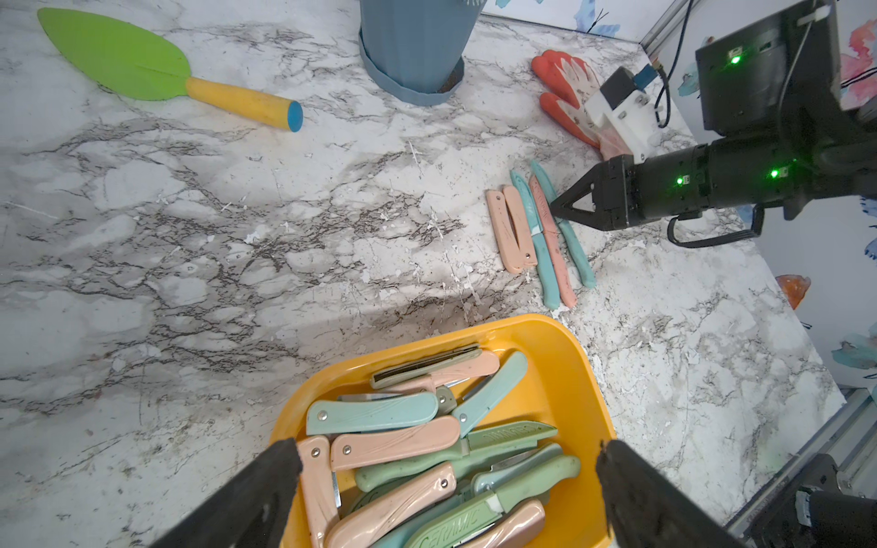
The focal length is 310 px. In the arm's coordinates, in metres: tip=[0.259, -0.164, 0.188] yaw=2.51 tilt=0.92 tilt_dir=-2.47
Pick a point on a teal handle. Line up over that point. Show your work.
Teal handle: pixel (333, 417)
Spot straight below the gripper: (373, 434)
Gap right in the picture ≈ -0.030 m
Gap up in the picture ≈ 0.011 m
Picture right, in the arm's axes = (cos(yaw), sin(yaw)) = (cos(2.51), sin(2.51)) = (-0.807, 0.590)
Picture up, in the arm's axes = (-sin(yaw), cos(yaw)) = (-0.590, -0.807)
Move = gap right × picture right + gap up × picture up = -0.030 × (-0.807, 0.590) + 0.011 × (-0.590, -0.807) = (0.018, -0.027) m
Target = tip + move = (0.259, -0.164) + (0.018, -0.027) = (0.277, -0.191) m
Length of the move = √(0.018² + (-0.027)²) = 0.032 m
Lined up already (within 0.02 m)? 0.032 ≥ 0.02, so no
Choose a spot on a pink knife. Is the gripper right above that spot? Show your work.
Pink knife: pixel (549, 229)
Spot straight below the gripper: (373, 434)
Gap right in the picture ≈ 0.198 m
Gap up in the picture ≈ 0.213 m
Picture right, in the arm's axes = (cos(yaw), sin(yaw)) = (cos(2.51), sin(2.51)) = (-0.807, 0.590)
Picture up, in the arm's axes = (-sin(yaw), cos(yaw)) = (-0.590, -0.807)
Move = gap right × picture right + gap up × picture up = 0.198 × (-0.807, 0.590) + 0.213 × (-0.590, -0.807) = (-0.285, -0.055) m
Target = tip + move = (0.259, -0.164) + (-0.285, -0.055) = (-0.026, -0.219) m
Length of the move = √((-0.285)² + (-0.055)²) = 0.290 m
Lined up (within 0.02 m)? 0.290 ≥ 0.02, so no
